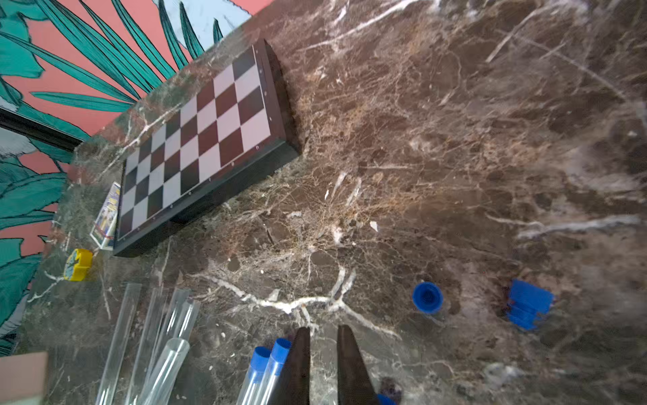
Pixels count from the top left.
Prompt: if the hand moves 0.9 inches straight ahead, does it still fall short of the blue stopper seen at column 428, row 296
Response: yes

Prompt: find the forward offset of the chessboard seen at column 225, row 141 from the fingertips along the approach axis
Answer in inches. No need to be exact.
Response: About 7 inches along the axis.

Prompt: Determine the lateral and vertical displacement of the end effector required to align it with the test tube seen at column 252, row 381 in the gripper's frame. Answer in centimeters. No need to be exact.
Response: Go 5 centimeters to the left and 10 centimeters down.

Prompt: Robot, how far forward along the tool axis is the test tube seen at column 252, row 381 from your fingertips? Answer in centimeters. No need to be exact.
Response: Around 4 centimeters to go.

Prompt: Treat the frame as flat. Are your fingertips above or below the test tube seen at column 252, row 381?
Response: The fingertips appear above the test tube seen at column 252, row 381 in the frame.

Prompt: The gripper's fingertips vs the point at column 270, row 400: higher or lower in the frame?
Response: In the frame, the gripper's fingertips appear higher than the point at column 270, row 400.

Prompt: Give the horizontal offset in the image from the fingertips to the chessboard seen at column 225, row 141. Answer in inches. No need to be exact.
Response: Should be 4 inches to the left.

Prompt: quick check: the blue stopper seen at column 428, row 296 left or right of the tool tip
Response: Going by the photo, right.

